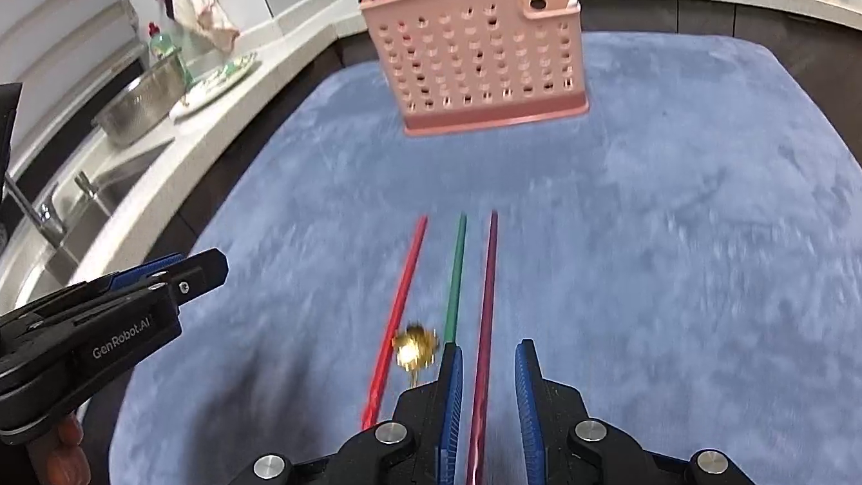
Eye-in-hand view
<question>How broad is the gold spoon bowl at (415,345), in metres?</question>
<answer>0.028</answer>
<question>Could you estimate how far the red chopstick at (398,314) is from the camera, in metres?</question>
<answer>0.254</answer>
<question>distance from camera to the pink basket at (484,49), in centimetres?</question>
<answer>30.9</answer>
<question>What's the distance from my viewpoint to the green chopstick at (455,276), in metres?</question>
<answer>0.266</answer>
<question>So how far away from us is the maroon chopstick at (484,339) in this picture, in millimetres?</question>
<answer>233</answer>
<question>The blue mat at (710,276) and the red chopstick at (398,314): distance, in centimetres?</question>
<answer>20.2</answer>
